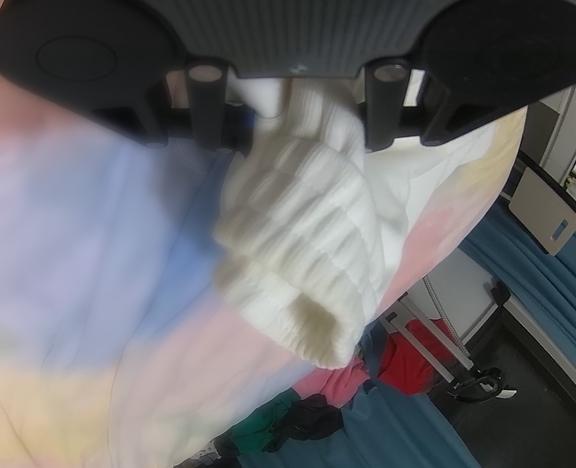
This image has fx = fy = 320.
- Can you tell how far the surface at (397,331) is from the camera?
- about 132.4 cm
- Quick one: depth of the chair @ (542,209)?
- about 109.6 cm
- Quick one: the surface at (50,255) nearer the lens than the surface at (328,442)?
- yes
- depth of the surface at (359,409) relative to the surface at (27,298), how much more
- about 122.0 cm
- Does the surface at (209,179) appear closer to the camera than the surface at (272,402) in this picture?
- yes
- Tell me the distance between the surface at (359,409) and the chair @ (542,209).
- about 131.4 cm
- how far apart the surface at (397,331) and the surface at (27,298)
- about 139.6 cm
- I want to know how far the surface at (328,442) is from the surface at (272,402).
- about 58.1 cm
